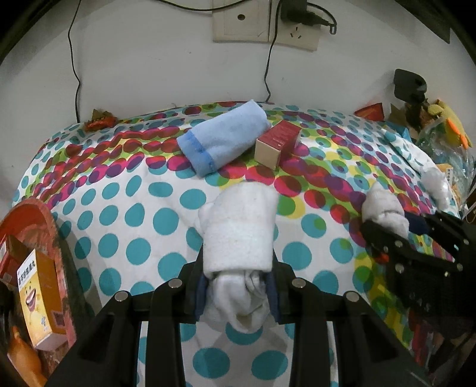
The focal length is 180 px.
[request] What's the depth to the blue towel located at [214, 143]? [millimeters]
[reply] 175
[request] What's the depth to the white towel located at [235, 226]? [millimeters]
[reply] 91
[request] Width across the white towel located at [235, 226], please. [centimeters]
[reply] 3
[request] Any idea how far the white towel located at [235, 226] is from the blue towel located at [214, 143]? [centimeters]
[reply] 11
